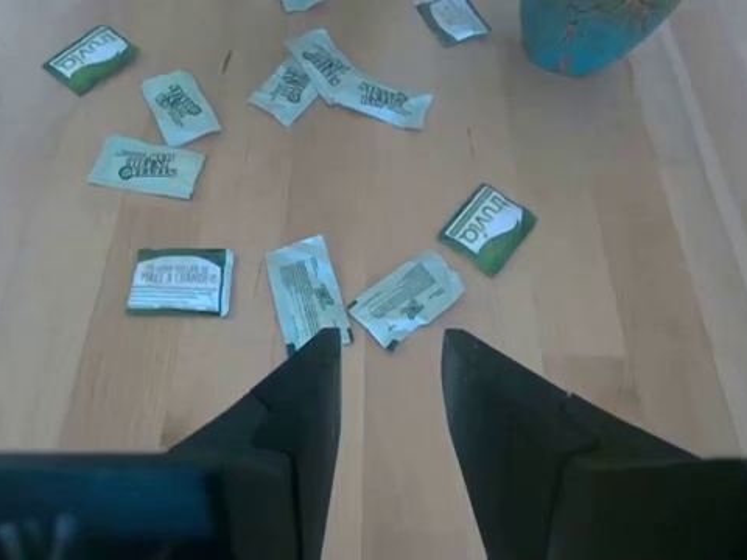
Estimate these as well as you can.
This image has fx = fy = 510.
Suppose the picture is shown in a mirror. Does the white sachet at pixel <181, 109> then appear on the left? no
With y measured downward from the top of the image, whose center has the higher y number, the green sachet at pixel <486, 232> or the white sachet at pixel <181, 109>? the green sachet
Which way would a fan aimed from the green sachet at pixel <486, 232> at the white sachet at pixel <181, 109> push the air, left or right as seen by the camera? left
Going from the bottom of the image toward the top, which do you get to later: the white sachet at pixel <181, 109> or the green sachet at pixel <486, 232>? the white sachet
